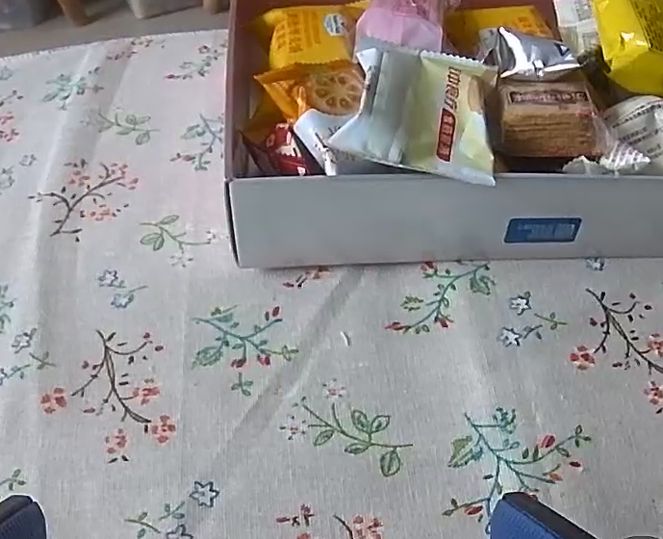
| measured depth of the white cardboard box at [510, 233] (mm) | 283 |
| depth to the brown biscuit pack (mm) | 279 |
| viewer distance to the spot at pixel [450, 279] (mm) | 289 |
| yellow bag pixel | [640, 40] |
| the spot at pixel [114, 125] camera range (mm) | 367 |
| depth to the pink packet (mm) | 318 |
